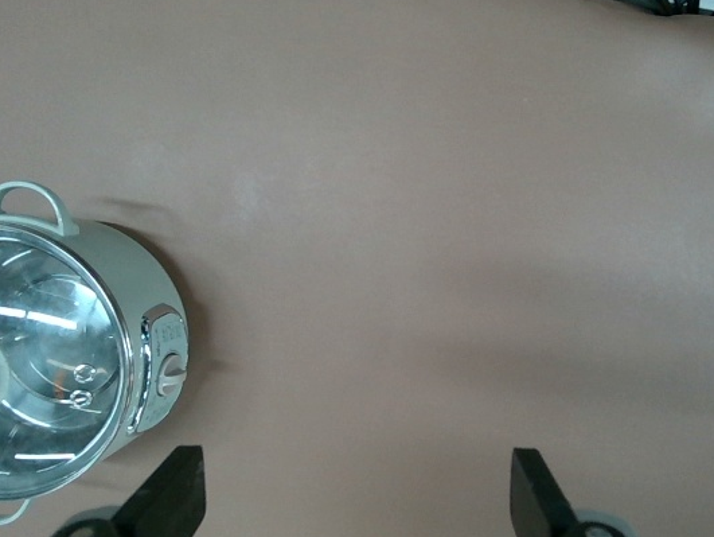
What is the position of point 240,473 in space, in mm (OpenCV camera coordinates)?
(-131, 231, 591)

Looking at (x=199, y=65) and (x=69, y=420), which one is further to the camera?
(x=199, y=65)

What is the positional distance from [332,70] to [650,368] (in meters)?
0.467

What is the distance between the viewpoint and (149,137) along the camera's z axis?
572 mm

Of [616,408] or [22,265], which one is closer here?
[22,265]

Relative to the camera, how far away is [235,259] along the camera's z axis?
57.3cm

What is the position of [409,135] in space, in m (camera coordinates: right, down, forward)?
(0.056, -0.140, 0.549)

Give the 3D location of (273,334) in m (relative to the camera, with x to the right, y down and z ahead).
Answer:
(-0.090, 0.072, 0.576)

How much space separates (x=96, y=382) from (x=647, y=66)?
0.641m

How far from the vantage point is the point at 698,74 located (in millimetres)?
521

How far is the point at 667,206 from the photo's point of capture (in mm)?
532

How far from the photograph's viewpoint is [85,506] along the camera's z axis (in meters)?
0.609

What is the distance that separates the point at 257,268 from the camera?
0.572 metres

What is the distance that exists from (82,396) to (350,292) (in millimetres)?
283

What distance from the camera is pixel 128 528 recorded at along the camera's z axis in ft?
0.382

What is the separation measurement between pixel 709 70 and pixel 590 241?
0.213 m

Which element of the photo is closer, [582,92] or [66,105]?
[582,92]

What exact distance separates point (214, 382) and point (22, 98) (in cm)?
36.6

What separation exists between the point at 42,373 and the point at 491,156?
50.0 centimetres

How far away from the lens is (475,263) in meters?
0.553

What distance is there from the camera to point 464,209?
550 mm
